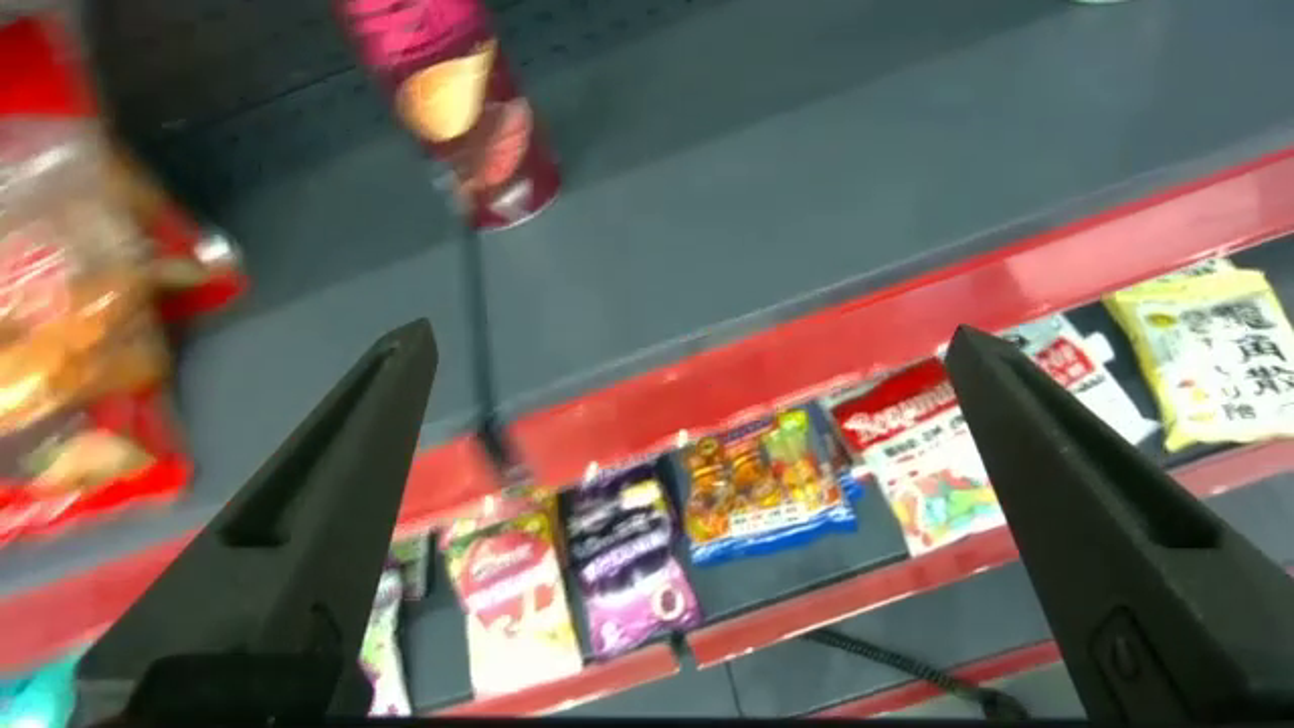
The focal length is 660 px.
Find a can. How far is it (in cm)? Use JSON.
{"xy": [425, 39], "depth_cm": 29.7}
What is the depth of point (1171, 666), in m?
0.071
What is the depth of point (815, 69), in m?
0.393
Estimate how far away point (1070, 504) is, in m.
0.089
